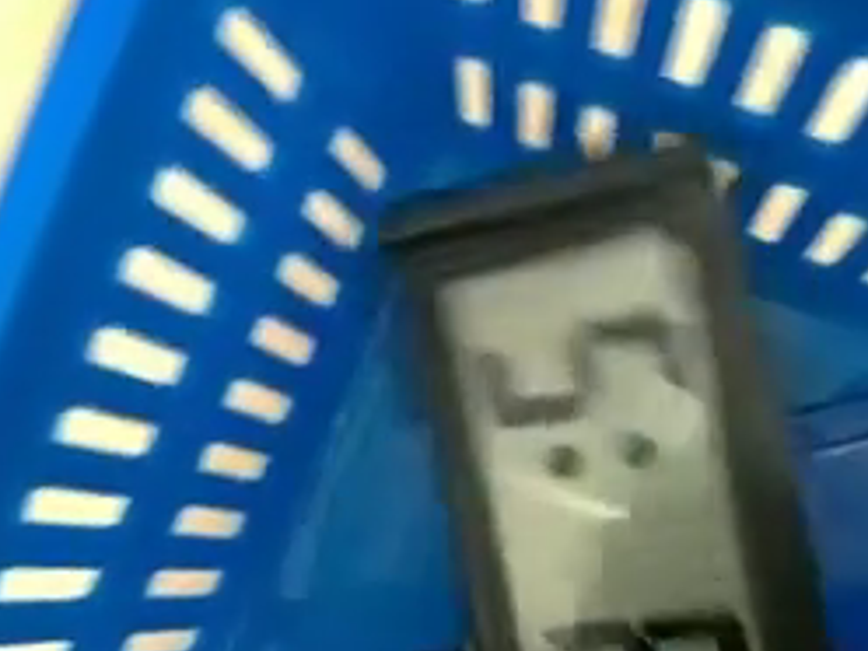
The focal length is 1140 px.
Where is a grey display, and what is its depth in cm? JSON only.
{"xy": [614, 519], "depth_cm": 10.5}
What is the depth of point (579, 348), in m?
0.105
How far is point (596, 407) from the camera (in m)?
0.105
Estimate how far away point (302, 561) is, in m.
0.141
